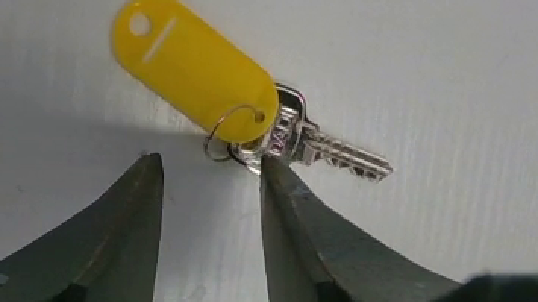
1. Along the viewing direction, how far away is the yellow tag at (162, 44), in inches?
5.9 in.
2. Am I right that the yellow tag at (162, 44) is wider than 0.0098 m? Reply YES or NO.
YES.
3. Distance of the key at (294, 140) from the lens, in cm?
Roughly 16.6 cm from the viewpoint.
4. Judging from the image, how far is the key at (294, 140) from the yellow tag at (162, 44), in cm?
Roughly 4.6 cm.
